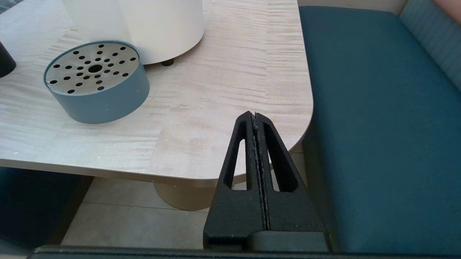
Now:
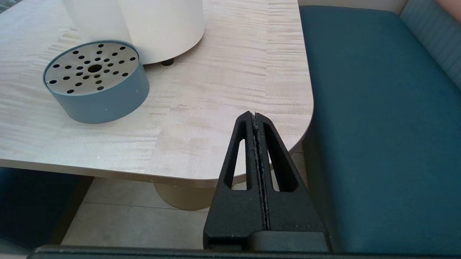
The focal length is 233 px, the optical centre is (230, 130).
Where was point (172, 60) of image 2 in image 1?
[172, 60]
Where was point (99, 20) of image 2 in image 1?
[99, 20]
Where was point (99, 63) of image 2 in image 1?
[99, 64]
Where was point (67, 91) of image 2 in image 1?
[67, 91]
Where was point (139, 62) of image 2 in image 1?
[139, 62]
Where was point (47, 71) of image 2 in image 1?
[47, 71]
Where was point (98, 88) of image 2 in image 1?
[98, 88]
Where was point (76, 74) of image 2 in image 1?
[76, 74]
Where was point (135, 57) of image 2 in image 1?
[135, 58]
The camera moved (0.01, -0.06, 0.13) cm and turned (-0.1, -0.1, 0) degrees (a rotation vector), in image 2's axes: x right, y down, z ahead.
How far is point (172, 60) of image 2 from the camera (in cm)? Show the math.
Match in image 1: (172, 60)
Lens distortion: small
Without the rotation = (172, 60) rotated by (0.1, 0.1, 0) degrees = (172, 60)
Parallax in x = 172 − 172 = 0 px, too small to triangulate
Estimated depth ≈ 38.4 cm
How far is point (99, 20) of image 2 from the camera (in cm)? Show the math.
Match in image 1: (99, 20)
Lens distortion: small
Without the rotation = (99, 20) rotated by (0.1, 0.1, 0) degrees = (99, 20)
Parallax in x = 99 − 99 = 0 px, too small to triangulate
Estimated depth ≈ 31.3 cm
